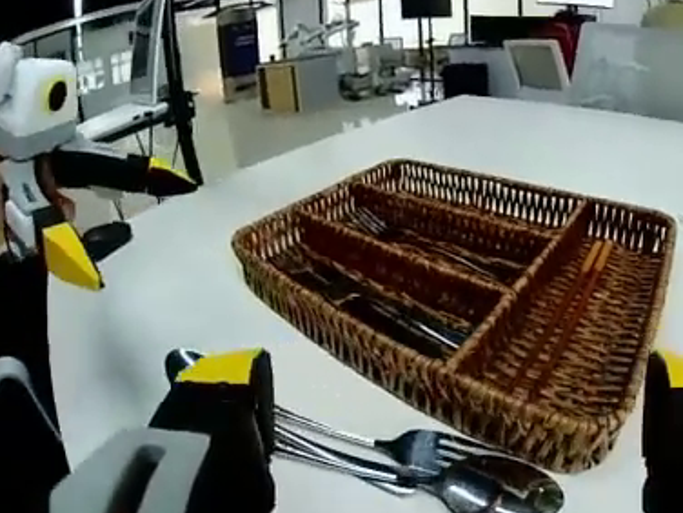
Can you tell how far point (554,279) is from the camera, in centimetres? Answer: About 29.4 centimetres
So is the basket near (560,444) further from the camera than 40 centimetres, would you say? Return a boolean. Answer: False
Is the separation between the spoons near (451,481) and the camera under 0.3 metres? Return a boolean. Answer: True
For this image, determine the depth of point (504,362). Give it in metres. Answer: About 0.242 metres
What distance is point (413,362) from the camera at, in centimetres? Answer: About 21.0 centimetres
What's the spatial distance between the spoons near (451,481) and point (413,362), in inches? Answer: About 2.8 inches
